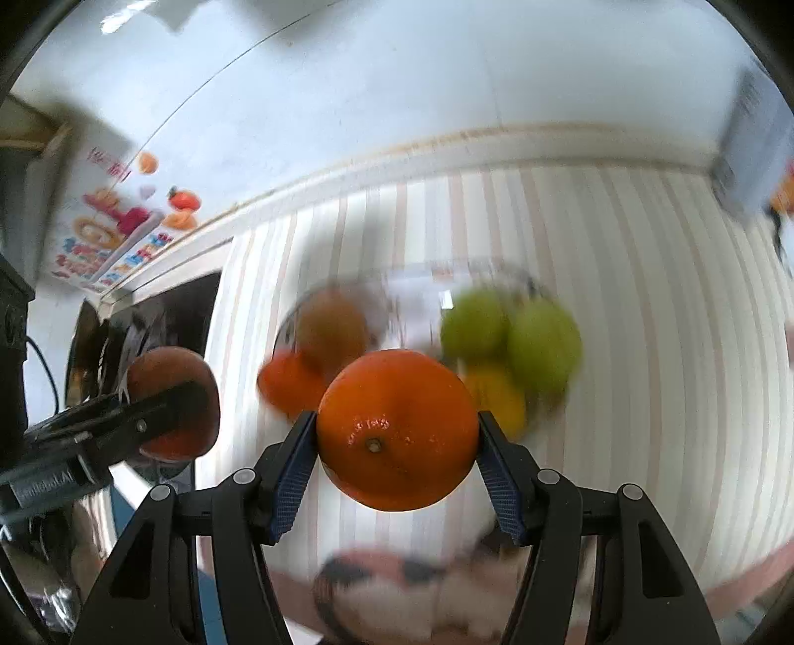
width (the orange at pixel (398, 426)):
2.2 inches
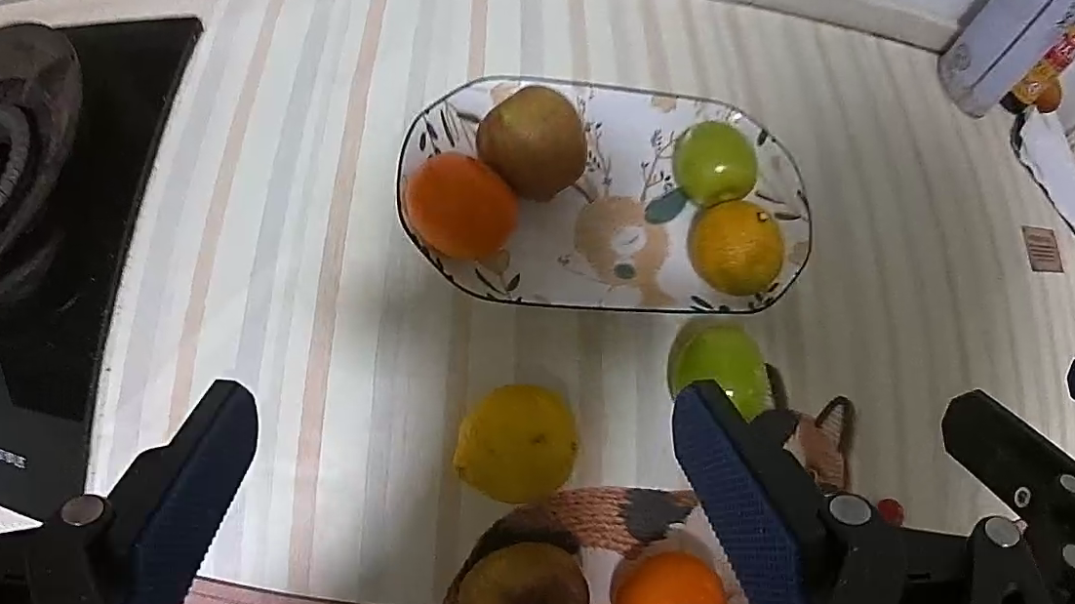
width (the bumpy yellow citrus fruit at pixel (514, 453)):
2.3 inches
